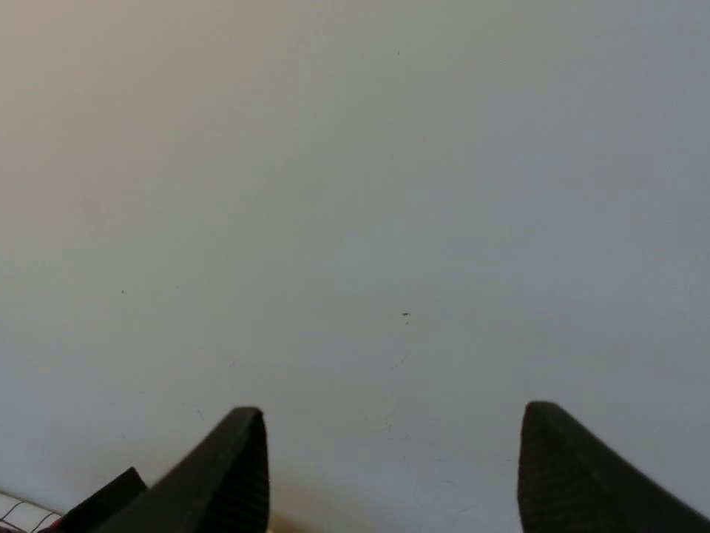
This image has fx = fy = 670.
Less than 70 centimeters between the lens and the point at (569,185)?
yes
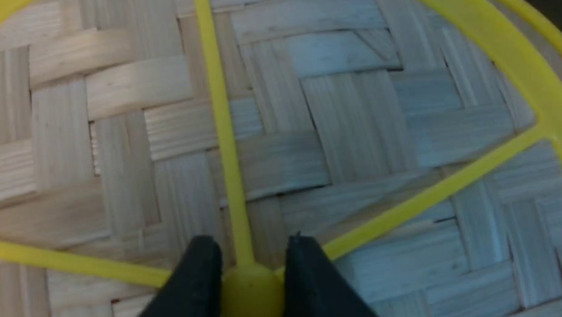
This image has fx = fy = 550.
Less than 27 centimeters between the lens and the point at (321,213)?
yes
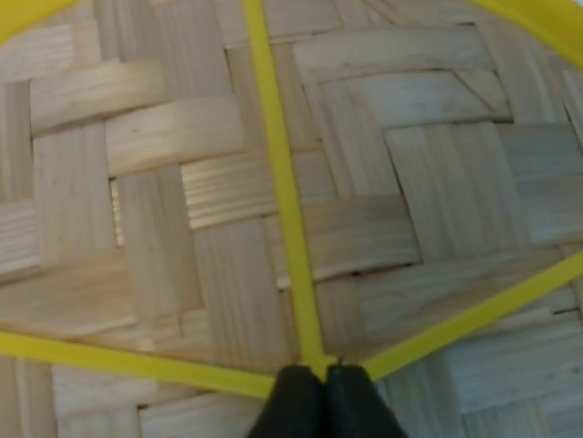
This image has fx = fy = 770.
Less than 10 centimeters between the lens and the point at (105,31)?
no
